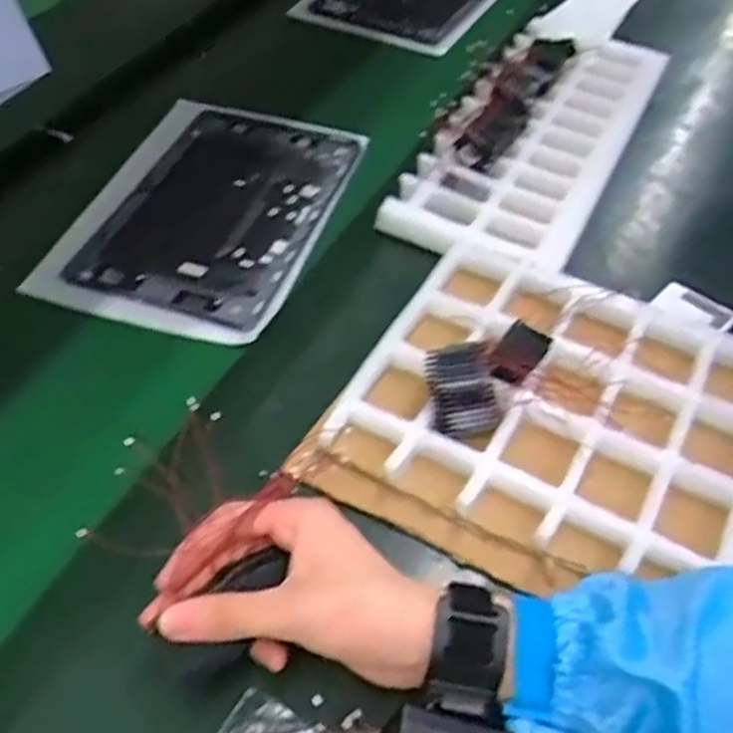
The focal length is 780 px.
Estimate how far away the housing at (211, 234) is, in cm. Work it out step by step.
Edge pixels: (63, 277), (359, 146)
Physical span ≈ 28.0 cm
Span in pixels = sqrt((359 - 63)^2 + (277 - 146)^2) = 324 px
Depth = focal length * physical span / span in pixels = 780 * 28.0 / 324 = 67.4 cm
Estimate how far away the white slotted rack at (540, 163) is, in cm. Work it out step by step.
Edge pixels: (375, 226), (667, 57)
Physical span ≈ 31.0 cm
Span in pixels = sqrt((667 - 375)^2 + (226 - 57)^2) = 337 px
Depth = focal length * physical span / span in pixels = 780 * 31.0 / 337 = 71.8 cm
